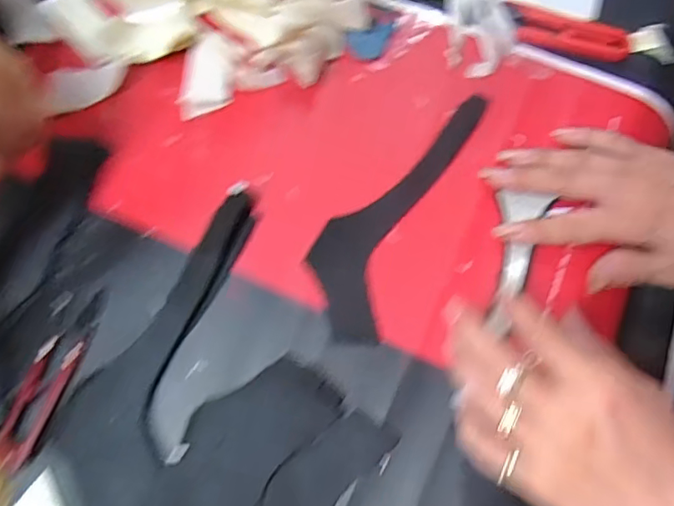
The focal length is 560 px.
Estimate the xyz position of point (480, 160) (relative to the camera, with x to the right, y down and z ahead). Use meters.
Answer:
(0.095, -0.061, 0.358)

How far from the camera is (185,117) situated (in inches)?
15.22

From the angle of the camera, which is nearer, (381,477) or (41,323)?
(381,477)

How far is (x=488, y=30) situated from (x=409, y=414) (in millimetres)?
261

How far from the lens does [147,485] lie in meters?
0.32

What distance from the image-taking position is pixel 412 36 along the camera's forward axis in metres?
0.39

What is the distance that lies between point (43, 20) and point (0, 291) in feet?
0.64

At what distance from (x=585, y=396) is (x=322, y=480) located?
0.15m

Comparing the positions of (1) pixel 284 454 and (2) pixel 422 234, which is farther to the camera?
(2) pixel 422 234

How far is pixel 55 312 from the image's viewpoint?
1.168ft

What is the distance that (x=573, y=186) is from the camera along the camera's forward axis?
33.0cm

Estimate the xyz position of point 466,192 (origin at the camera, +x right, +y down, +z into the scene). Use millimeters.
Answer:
(84, -39, 352)

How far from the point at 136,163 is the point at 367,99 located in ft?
0.53

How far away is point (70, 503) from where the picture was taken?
32.5 cm

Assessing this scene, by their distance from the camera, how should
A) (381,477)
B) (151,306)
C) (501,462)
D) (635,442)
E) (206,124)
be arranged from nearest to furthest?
(635,442) → (501,462) → (381,477) → (151,306) → (206,124)

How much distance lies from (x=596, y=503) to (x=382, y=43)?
309 millimetres

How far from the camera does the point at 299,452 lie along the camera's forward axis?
1.047ft

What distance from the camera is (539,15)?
37.7cm

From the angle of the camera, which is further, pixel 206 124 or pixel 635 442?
pixel 206 124

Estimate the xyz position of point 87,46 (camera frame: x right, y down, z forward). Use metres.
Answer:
(-0.177, -0.147, 0.409)

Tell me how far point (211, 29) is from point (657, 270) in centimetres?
33.4

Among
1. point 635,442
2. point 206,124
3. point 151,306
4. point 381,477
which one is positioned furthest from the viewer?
point 206,124

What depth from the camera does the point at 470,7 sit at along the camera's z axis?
38.2 centimetres
